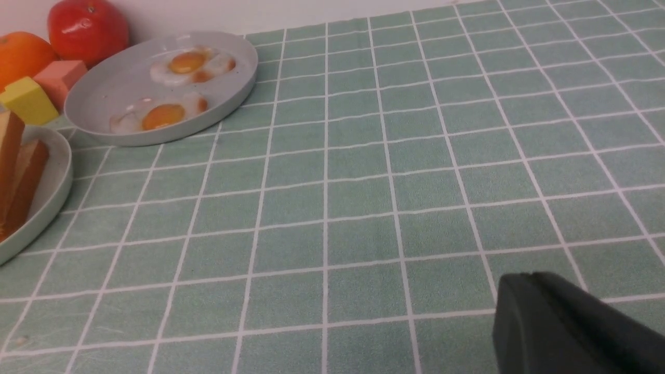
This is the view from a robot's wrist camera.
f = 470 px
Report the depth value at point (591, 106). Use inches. Looks like 14.6 inches.
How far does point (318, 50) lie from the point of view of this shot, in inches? About 20.0 inches.
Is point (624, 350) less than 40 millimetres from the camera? no
